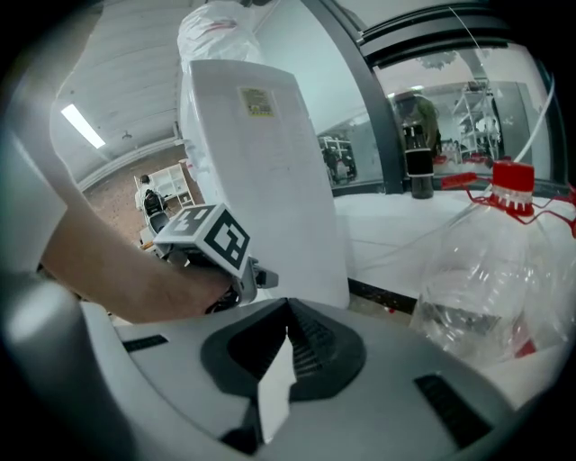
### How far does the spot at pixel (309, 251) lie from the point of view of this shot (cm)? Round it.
The camera is 32 centimetres from the spot at pixel (309, 251).

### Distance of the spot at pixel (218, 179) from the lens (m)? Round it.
Roughly 0.19 metres.

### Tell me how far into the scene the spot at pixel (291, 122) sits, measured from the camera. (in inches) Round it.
Maybe 10 inches.

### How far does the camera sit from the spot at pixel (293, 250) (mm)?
Roughly 294 millimetres from the viewpoint.

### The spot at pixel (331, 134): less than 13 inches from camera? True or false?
false

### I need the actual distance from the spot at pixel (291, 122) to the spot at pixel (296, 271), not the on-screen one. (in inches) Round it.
13 inches or so.

